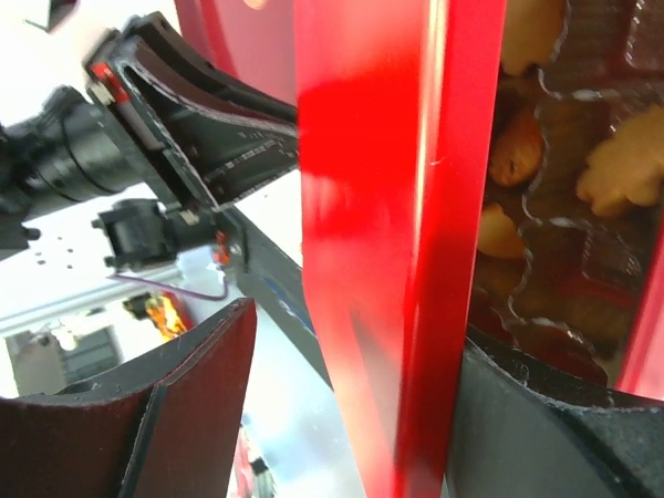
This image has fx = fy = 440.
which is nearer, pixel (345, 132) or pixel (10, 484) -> Pixel (10, 484)
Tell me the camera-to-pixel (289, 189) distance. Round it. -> 16 inches
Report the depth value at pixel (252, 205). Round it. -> 20 inches
